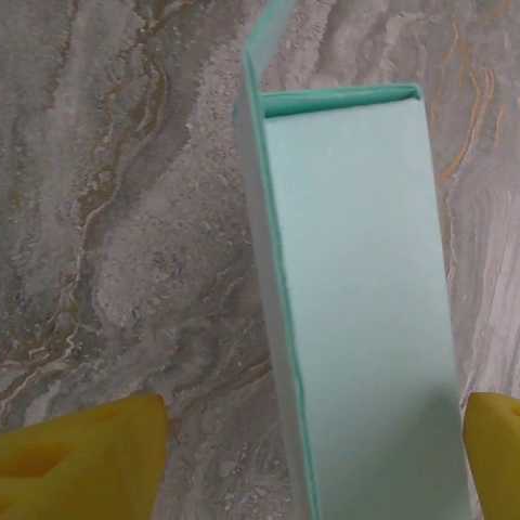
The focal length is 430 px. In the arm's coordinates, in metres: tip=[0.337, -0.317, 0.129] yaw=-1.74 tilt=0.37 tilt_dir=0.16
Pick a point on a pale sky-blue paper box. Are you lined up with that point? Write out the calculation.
Pale sky-blue paper box: pixel (356, 302)
Spot straight below the gripper: (314, 420)
Error right in the image ≈ 0.009 m
Error up in the image ≈ 0.026 m
Image right, in the arm's axes = (cos(yaw), sin(yaw)) = (cos(-1.74), sin(-1.74)) = (-0.168, -0.986)
Image up, in the arm's axes = (-sin(yaw), cos(yaw)) = (0.986, -0.168)
Move = error right · image right + error up · image up = 0.009 · (-0.168, -0.986) + 0.026 · (0.986, -0.168) = (0.024, -0.013) m
New position = tip + move = (0.337, -0.317) + (0.024, -0.013) = (0.361, -0.330) m
Distance to move = √(0.024² + (-0.013)²) = 0.027 m
Lined up (within 0.02 m)? 0.027 ≥ 0.02, so no
